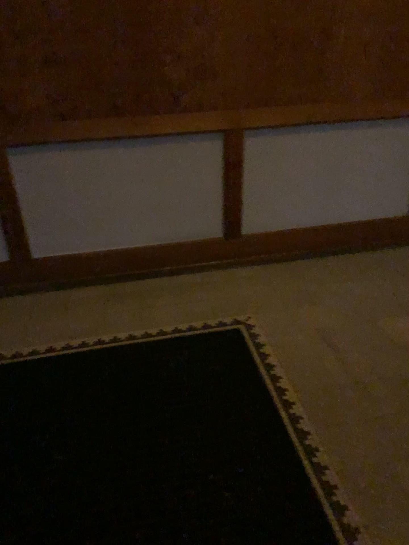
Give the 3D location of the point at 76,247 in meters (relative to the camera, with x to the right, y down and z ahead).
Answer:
(-0.75, -0.12, 2.70)

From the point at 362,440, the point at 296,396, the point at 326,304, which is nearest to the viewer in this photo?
the point at 362,440

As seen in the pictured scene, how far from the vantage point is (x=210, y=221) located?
2.81 m

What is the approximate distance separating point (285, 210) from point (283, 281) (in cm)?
45

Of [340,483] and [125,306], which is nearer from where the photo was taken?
[340,483]

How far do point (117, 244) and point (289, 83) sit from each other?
4.41 feet

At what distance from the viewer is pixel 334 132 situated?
2.67 metres

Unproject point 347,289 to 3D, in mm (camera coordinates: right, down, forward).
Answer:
(849, 136, 2689)

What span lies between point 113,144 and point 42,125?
364 mm

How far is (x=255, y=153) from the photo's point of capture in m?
2.65

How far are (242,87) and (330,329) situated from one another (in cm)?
136

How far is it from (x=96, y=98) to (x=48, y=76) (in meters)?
0.24

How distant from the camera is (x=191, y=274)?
2869mm

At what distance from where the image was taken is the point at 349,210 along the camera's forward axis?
2955 mm

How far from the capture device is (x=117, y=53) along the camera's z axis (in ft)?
7.31

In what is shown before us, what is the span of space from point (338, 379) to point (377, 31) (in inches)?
71.5

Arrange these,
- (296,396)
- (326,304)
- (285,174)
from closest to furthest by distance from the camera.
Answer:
1. (296,396)
2. (326,304)
3. (285,174)

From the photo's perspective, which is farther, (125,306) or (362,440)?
(125,306)

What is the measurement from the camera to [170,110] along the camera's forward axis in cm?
241

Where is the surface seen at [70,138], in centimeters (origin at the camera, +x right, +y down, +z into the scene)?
(-70, -67, 238)

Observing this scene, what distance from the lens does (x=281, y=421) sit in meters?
1.84

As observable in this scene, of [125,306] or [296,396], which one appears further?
[125,306]

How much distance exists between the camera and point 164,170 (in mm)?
2594
